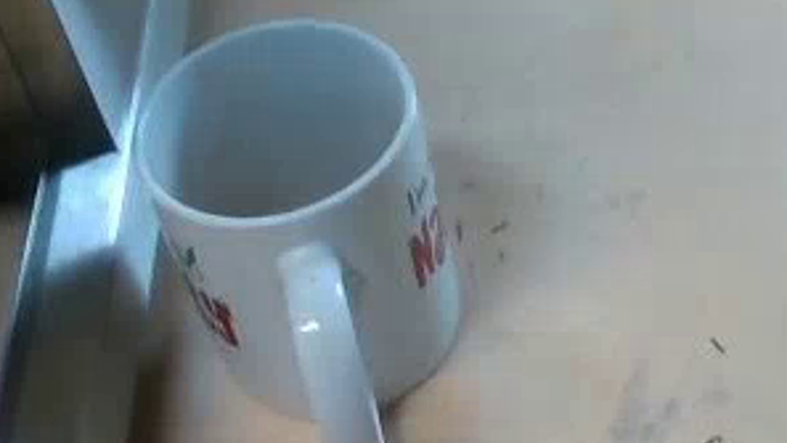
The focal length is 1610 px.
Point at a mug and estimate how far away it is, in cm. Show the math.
Position in the image: (282, 139)
Endpoints: (193, 291), (438, 206)
Span in the image = sqrt((438 - 193)^2 + (291 - 206)^2) = 259 px
Real span ≈ 7.5 cm
Distance from the camera = focal length * real span / span in the image = 1610 * 7.5 / 259 = 46.6 cm
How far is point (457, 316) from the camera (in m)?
0.52
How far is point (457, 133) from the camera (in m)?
0.58
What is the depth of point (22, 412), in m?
0.45
